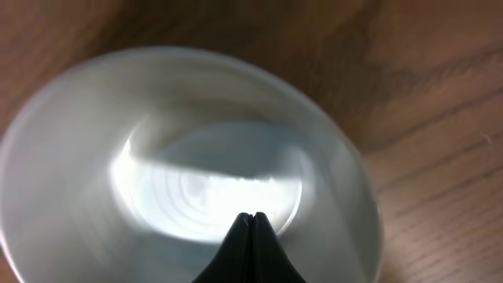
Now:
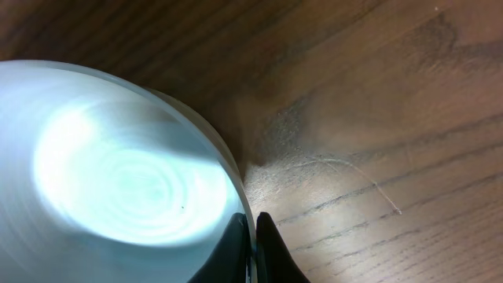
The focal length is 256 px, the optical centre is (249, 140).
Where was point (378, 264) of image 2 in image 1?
[463, 211]
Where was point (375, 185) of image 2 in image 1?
[457, 109]
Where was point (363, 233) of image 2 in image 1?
[444, 170]
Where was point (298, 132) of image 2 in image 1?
[365, 48]
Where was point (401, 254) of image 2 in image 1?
[492, 197]
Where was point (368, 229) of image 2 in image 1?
[450, 165]
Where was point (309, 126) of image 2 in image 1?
[378, 39]
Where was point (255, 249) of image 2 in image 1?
on the gripper
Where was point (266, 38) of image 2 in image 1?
out of view
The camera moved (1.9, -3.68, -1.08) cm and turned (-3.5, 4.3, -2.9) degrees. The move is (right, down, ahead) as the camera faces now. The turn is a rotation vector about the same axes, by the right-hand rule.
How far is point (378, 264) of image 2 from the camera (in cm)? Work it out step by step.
Same point in image 1: (463, 211)
Lens distortion: small
Corrected for the turn = (463, 211) rotated by (3.5, -4.3, 2.9) degrees = (426, 200)
Disparity in y = 200 - 264 = -64 px
Pixels from centre = 200 - 140 = 60 px
Depth = (focal length * move down - pixels from centre * move ahead) / disparity = (256 * (-3.68) - 60 * (-1.08)) / (-64) = (-942.08 - (-64.8)) / (-64) = -877.28 / (-64) = 13.7 cm
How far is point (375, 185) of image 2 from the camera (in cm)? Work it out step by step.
Same point in image 1: (457, 109)
Lens distortion: small
Corrected for the turn = (457, 109) rotated by (3.5, -4.3, 2.9) degrees = (430, 105)
Disparity in y = 105 - 185 = -80 px
Pixels from centre = 105 - 140 = -35 px
Depth = (focal length * move down - pixels from centre * move ahead) / disparity = (256 * (-3.68) - (-35) * (-1.08)) / (-80) = (-942.08 - 37.8) / (-80) = -979.88 / (-80) = 12.2 cm
